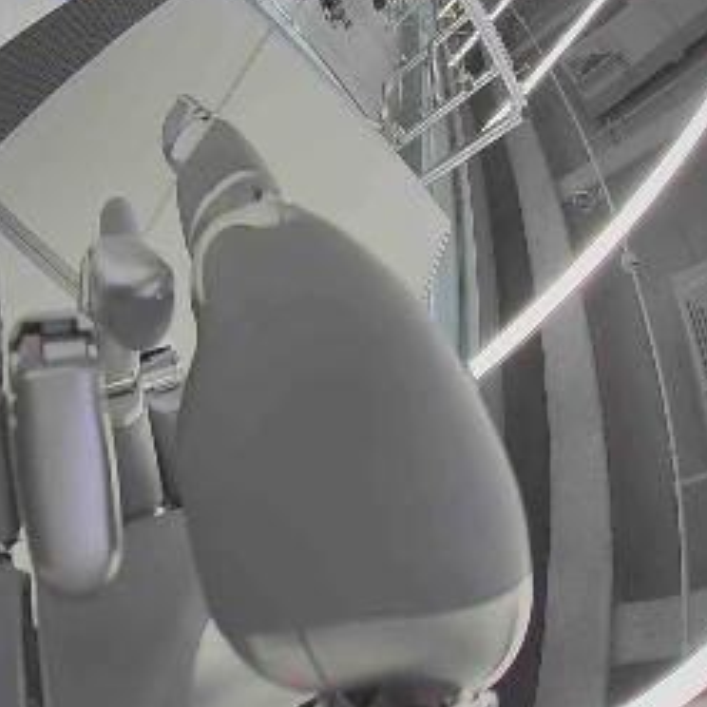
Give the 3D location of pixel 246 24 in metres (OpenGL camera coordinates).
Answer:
(-0.323, 0.917, -1.099)

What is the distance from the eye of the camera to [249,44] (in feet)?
3.690

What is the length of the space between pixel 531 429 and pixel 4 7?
2.762 m

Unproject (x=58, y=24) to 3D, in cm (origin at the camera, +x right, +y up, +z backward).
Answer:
(-25.7, 24.3, -22.3)

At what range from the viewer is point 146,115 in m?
0.941

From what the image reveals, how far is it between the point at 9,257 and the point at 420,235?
1.461m

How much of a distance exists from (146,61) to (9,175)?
1.660 feet

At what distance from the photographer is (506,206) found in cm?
313.4

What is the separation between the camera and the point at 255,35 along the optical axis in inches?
44.45

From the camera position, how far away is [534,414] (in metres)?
2.475

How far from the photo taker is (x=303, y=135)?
4.102 ft

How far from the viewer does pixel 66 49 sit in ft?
0.894

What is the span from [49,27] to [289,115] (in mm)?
1087

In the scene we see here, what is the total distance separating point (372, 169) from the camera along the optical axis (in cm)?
139.3

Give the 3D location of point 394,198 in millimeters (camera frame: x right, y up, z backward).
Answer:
(175, 472, -1469)

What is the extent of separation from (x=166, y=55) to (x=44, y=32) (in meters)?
0.942

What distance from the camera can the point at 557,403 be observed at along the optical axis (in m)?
2.377

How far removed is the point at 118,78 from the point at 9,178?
0.405 meters
